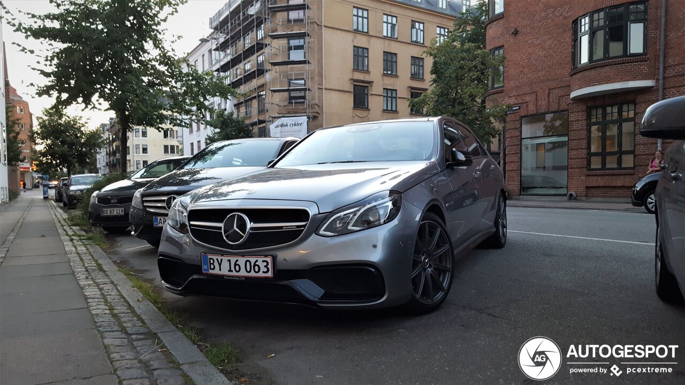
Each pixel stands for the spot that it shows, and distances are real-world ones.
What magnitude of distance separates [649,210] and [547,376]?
1185 centimetres

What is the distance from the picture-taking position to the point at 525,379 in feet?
8.50

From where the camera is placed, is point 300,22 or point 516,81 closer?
point 516,81

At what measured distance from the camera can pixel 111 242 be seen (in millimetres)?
8727

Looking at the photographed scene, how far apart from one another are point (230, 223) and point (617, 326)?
2.62 meters

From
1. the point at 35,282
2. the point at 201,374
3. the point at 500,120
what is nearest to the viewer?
the point at 201,374

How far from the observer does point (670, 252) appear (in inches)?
118

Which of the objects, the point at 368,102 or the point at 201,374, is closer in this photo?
the point at 201,374

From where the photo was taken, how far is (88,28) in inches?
530

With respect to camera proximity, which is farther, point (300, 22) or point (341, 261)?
point (300, 22)

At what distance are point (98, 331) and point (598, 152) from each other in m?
19.6

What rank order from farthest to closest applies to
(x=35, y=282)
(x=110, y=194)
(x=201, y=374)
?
(x=110, y=194), (x=35, y=282), (x=201, y=374)

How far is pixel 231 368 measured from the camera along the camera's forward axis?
112 inches

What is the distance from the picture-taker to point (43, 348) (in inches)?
126

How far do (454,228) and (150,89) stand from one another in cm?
1228

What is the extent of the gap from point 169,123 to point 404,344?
13.7m

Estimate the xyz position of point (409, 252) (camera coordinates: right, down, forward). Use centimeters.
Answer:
(44, 39, 327)

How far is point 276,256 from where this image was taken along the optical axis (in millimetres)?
3160

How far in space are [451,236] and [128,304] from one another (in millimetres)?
2737

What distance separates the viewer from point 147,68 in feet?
47.9

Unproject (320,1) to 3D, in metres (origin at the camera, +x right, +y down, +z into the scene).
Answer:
(-1.69, -14.57, 38.38)

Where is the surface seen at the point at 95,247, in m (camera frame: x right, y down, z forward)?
(-3.75, 0.83, 7.65)

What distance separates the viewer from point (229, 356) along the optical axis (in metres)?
2.96
